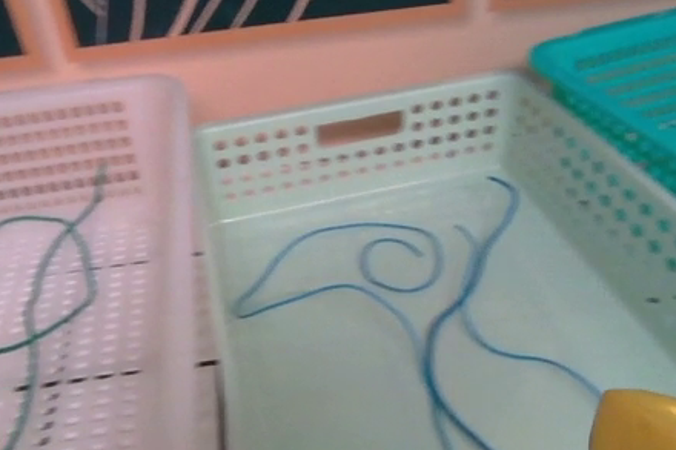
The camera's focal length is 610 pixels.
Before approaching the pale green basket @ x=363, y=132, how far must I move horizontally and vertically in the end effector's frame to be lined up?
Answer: The in-plane displacement from the gripper axis to the pale green basket @ x=363, y=132 amounts to 0.056m right and 0.086m down.
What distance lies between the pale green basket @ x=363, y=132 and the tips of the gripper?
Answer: The fingertips are 0.373m from the pale green basket @ x=363, y=132.
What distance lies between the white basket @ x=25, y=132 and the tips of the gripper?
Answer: The fingertips are 0.415m from the white basket @ x=25, y=132.
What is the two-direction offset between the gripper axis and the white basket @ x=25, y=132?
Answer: In the end effector's frame, pointing the fingers straight at the white basket @ x=25, y=132 calls for a shift of 0.196m left and 0.086m down.
